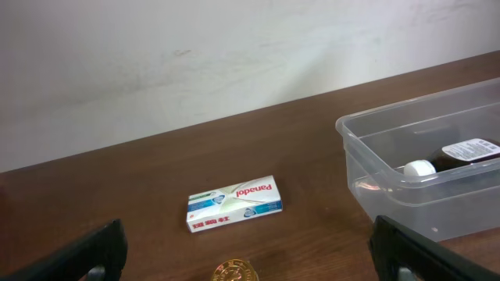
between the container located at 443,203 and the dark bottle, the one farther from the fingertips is the dark bottle.
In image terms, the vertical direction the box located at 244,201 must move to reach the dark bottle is up.
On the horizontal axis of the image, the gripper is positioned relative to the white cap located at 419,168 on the left.
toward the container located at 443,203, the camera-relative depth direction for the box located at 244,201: closer
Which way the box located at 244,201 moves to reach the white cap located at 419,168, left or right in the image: right.
